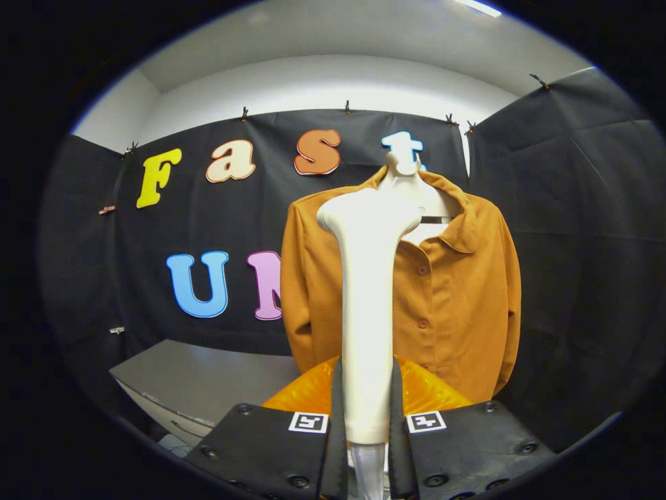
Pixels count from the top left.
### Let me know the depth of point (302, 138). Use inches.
Maybe 35.5 in.

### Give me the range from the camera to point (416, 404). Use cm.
Its depth is about 7.1 cm.

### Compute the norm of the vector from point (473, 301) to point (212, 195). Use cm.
101.1 cm or so.

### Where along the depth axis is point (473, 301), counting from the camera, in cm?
Maybe 33.2 cm.

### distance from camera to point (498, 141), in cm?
It's roughly 74.6 cm from the lens.

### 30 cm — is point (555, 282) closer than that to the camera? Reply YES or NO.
NO

